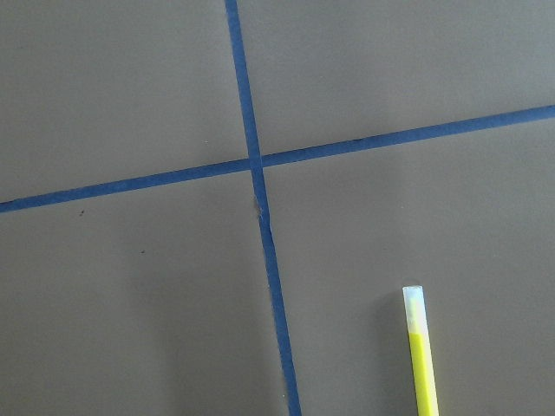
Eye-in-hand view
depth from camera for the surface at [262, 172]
approximately 34.3 cm
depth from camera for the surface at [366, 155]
approximately 33.7 cm
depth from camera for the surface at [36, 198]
approximately 35.7 cm
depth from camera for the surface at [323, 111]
approximately 34.0 cm
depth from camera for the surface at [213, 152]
approximately 34.6 cm
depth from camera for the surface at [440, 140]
approximately 33.2 cm
